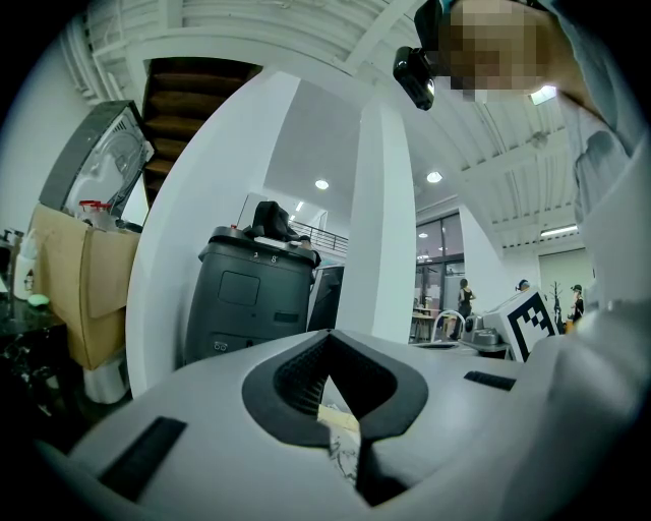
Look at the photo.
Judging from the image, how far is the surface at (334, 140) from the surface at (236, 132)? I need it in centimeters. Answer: Looks like 404.5 cm.
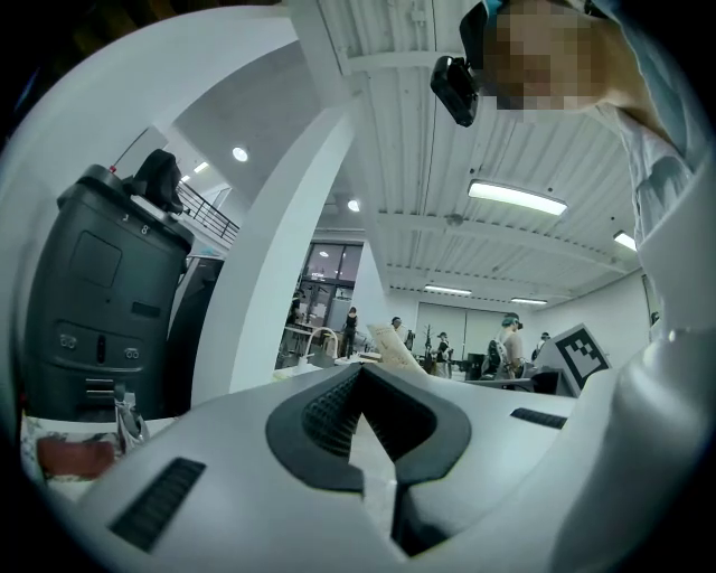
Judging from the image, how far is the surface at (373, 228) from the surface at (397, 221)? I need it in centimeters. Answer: Looks like 38.7 cm.
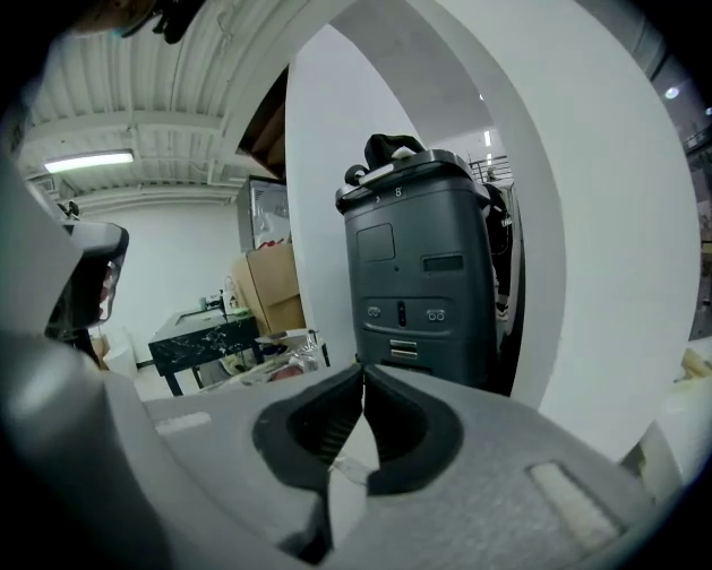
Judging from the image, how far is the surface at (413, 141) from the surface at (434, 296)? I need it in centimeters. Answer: Looks like 65.6 cm.
